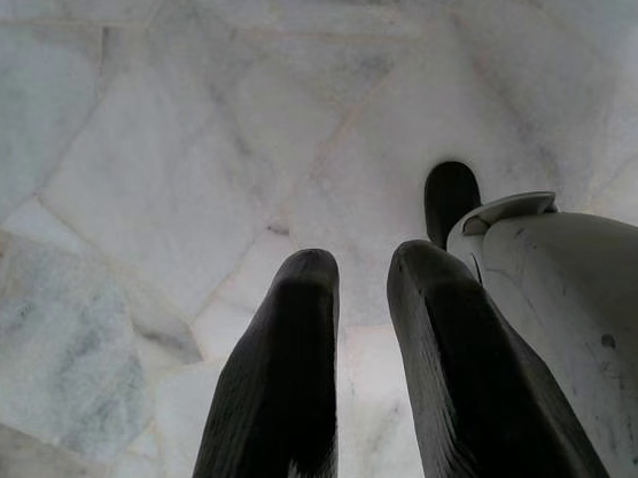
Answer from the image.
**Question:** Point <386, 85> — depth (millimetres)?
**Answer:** 601 millimetres

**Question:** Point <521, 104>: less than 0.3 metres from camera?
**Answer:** Nope

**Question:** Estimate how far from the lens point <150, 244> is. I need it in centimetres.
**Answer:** 68.8 centimetres

